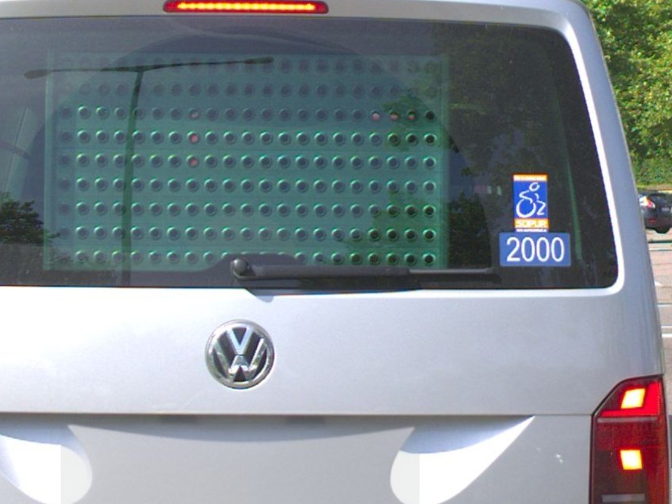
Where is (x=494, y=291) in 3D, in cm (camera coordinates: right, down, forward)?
(31, 8, 538)

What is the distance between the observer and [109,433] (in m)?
5.36

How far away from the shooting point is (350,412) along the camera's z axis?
5.66 metres

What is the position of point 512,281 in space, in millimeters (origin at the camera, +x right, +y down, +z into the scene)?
(352, 58, 5383)

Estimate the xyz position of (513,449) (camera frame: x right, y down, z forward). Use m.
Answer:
(0.36, 0.39, 5.40)

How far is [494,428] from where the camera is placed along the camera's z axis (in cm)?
537

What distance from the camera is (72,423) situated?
17.7 ft

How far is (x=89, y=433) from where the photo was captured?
17.6ft

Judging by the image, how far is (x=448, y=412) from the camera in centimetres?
567

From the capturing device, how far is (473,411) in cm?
542

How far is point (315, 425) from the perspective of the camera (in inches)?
212

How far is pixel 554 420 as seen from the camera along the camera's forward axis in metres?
5.41
